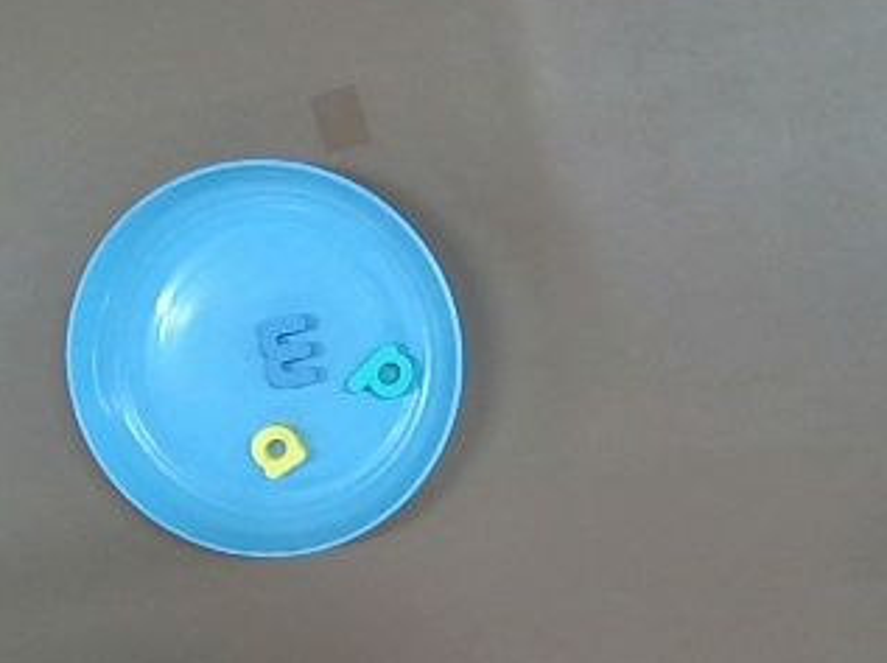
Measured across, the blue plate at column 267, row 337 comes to 19.5 cm.
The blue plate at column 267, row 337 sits 55.7 cm from the camera.
